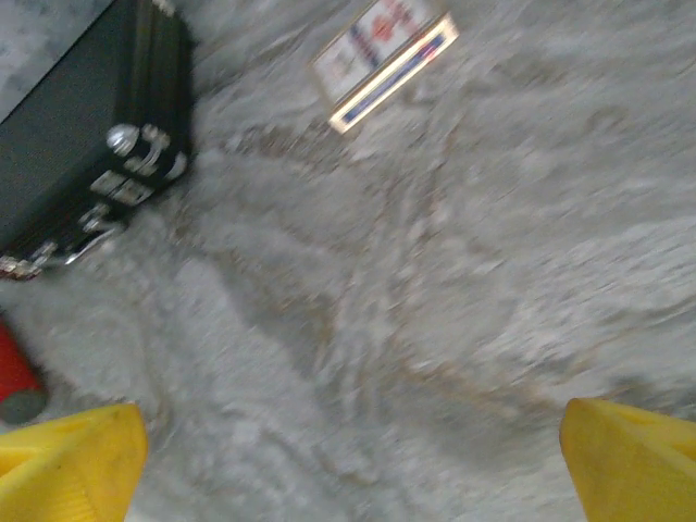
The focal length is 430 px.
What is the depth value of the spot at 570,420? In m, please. 0.091
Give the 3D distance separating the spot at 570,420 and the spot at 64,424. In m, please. 0.104
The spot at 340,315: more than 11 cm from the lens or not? Yes.
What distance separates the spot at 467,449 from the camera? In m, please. 0.191
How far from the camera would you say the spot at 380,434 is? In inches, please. 8.5
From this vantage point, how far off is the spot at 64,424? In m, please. 0.081
